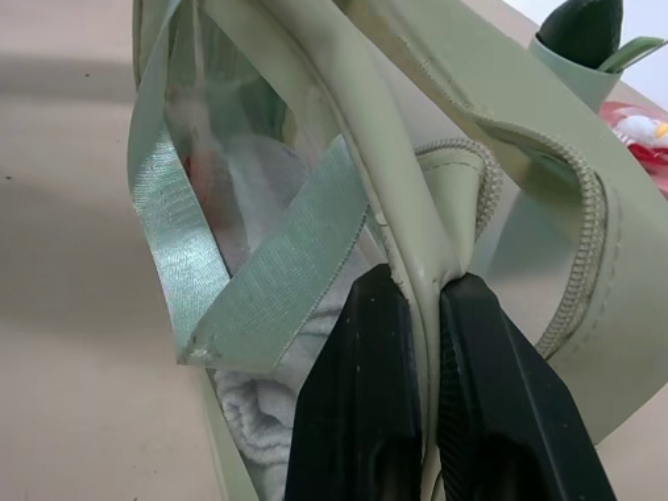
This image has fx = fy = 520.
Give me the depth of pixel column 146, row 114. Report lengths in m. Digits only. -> 0.195
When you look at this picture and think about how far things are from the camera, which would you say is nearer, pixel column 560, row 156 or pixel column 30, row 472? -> pixel column 560, row 156
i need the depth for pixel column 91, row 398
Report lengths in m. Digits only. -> 0.206
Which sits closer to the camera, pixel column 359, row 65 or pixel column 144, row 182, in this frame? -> pixel column 359, row 65
